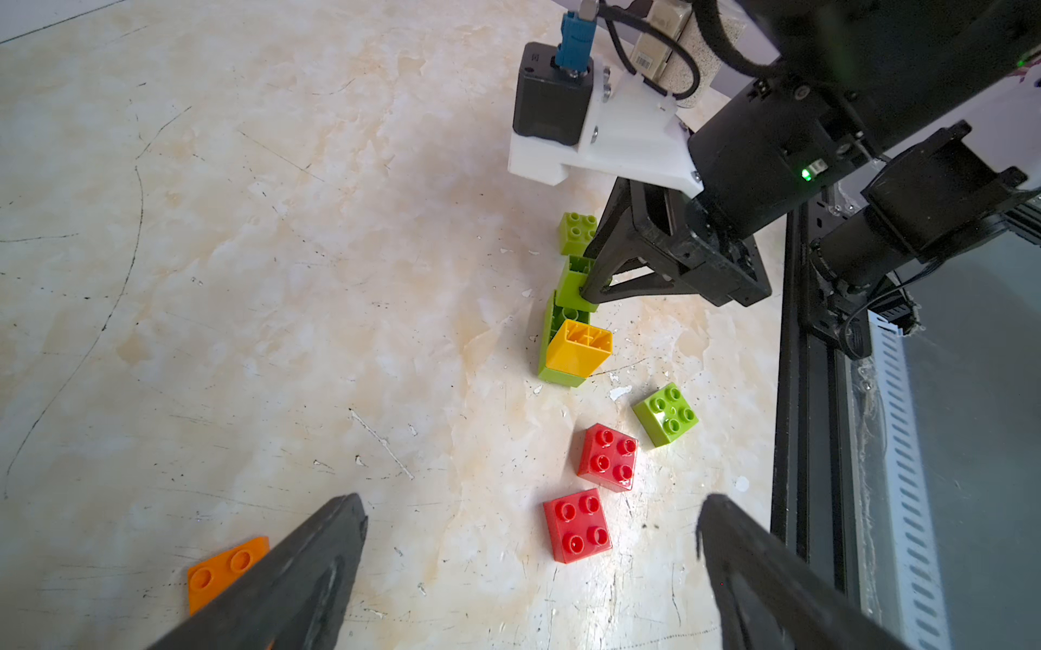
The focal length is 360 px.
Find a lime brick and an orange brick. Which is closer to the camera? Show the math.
Lime brick: at (665, 414), depth ≈ 26.4 cm
Orange brick: at (228, 565), depth ≈ 18.0 cm
Compare the depths: 18.0 < 26.4
Closer to the camera: orange brick
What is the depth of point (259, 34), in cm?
37.2
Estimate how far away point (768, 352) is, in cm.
33.9
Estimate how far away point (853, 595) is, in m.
0.25
